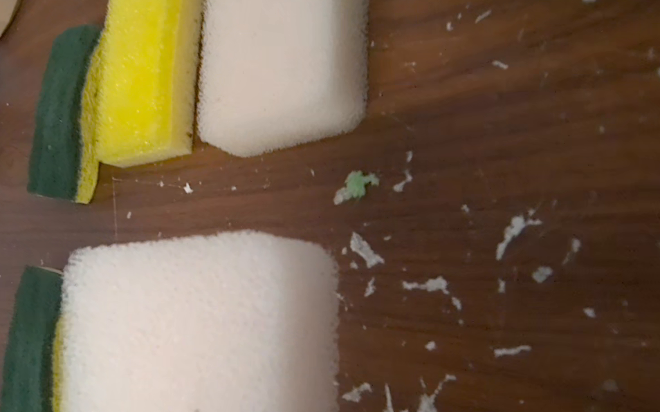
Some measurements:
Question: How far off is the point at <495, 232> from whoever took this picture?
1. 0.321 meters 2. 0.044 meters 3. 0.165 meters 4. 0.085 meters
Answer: 3.

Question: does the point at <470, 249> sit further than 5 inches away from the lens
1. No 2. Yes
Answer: 2.

